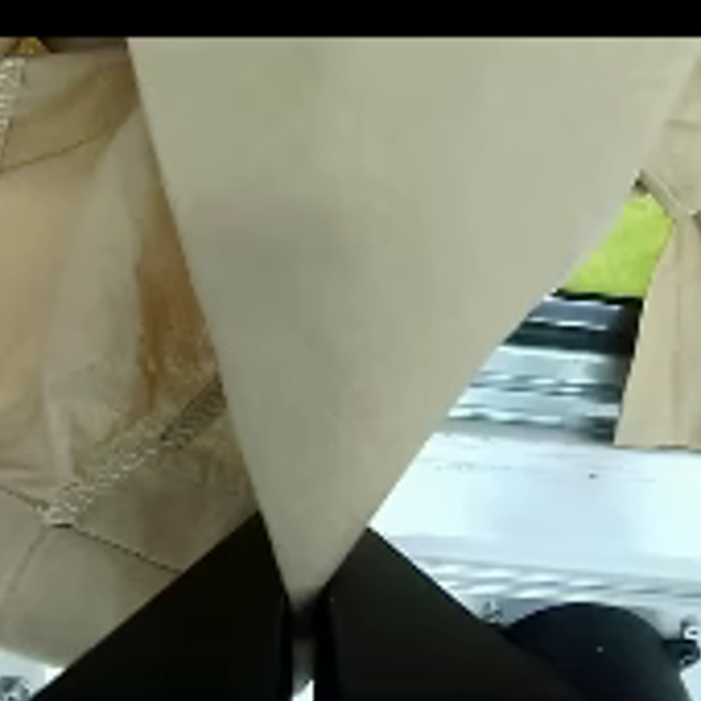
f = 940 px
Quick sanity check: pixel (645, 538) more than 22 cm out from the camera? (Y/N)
Y

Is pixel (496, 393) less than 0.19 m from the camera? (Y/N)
N

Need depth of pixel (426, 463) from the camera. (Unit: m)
0.446 m

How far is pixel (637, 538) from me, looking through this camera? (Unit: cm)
46.4 cm

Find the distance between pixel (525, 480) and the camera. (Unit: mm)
450 mm

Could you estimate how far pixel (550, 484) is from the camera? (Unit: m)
0.452 m

